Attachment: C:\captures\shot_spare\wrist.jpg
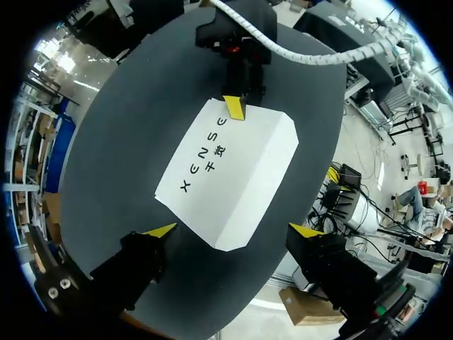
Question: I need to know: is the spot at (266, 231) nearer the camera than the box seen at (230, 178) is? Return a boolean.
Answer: False

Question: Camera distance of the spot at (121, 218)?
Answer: Approx. 26.5 cm.

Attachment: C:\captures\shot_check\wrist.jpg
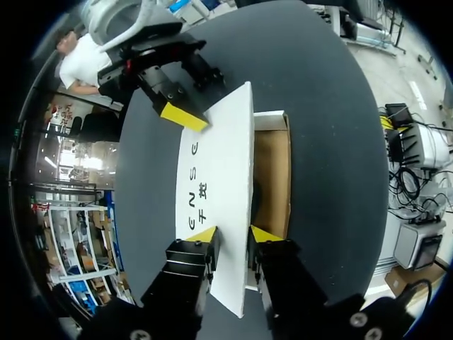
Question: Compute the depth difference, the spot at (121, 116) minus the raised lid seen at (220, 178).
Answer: Approx. 116.6 cm.

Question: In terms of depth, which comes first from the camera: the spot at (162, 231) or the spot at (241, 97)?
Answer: The spot at (241, 97).

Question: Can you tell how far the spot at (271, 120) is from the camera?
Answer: Approx. 15.9 cm.

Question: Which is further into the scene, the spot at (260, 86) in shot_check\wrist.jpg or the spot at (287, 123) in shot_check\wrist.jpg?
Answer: The spot at (260, 86) in shot_check\wrist.jpg.

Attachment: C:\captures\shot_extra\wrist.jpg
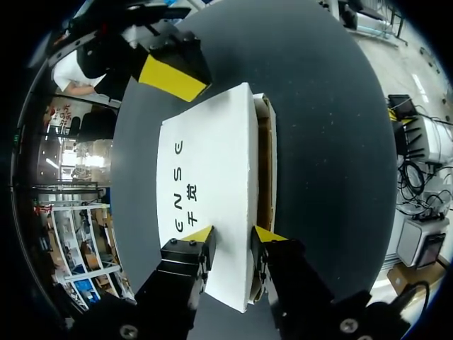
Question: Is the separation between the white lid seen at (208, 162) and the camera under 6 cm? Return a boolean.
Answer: False

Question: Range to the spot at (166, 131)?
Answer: Approx. 16.6 cm.

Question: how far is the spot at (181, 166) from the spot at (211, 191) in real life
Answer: Approx. 4.7 cm.

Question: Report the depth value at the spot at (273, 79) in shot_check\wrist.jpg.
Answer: Approx. 19.3 cm.

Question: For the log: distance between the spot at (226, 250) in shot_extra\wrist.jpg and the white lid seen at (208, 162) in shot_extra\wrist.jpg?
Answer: Approx. 7.5 cm.

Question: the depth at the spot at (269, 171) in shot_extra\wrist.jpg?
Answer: Approx. 13.0 cm.

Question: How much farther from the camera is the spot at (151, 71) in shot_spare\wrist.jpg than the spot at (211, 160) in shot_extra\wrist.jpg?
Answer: 16.6 cm.

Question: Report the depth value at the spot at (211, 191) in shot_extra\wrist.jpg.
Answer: Approx. 12.2 cm.

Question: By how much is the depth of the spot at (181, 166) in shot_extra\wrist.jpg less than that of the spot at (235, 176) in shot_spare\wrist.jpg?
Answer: 3.3 cm.

